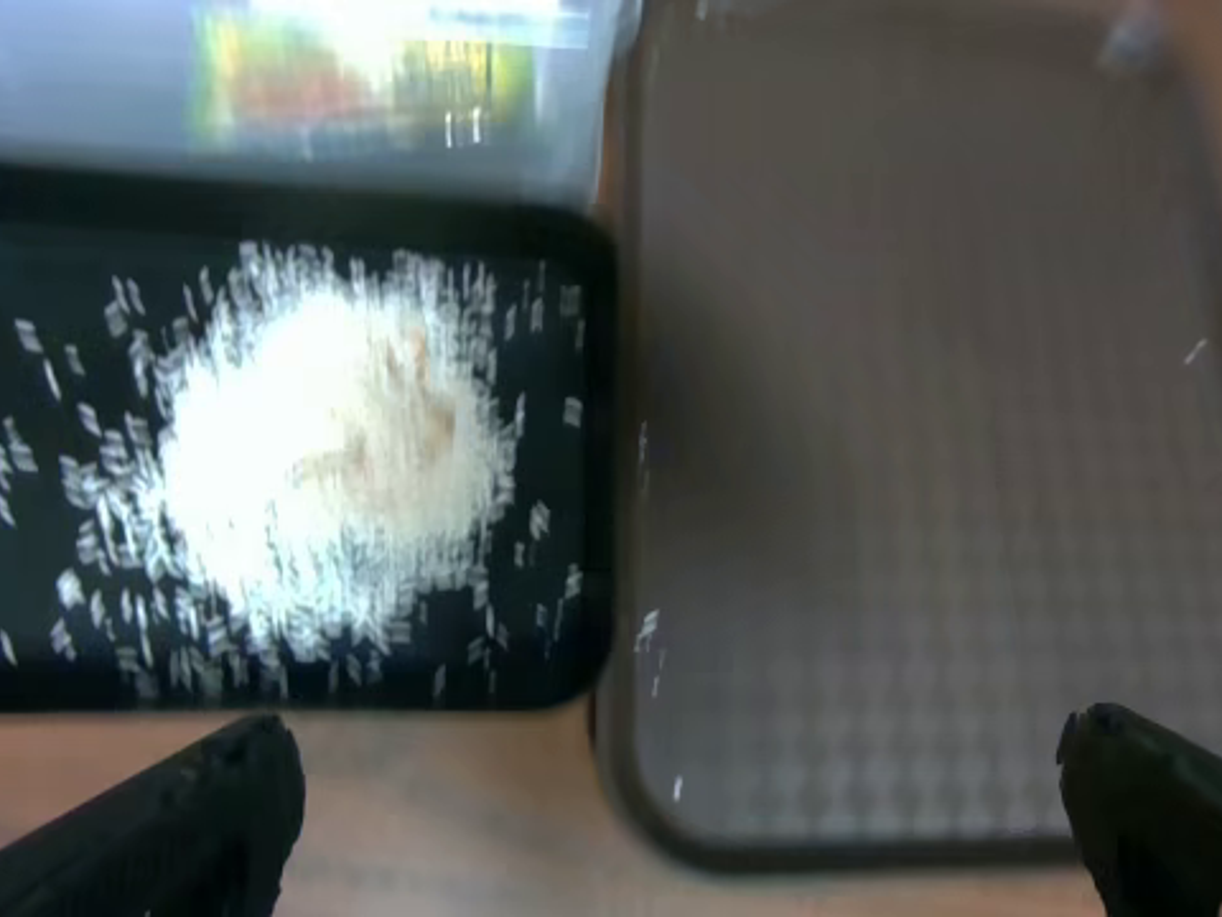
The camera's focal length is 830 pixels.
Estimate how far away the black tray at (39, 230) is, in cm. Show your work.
Actual size ≈ 18.6 cm
Edge pixels: (235, 184), (235, 704)
Apparent size = 704 − 184 = 520 px
Distance = focal length × actual size ÷ apparent size = 830 × 18.6 ÷ 520 = 29.7 cm
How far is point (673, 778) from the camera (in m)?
0.291
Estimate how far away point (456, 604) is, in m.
0.297
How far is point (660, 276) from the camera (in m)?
0.350
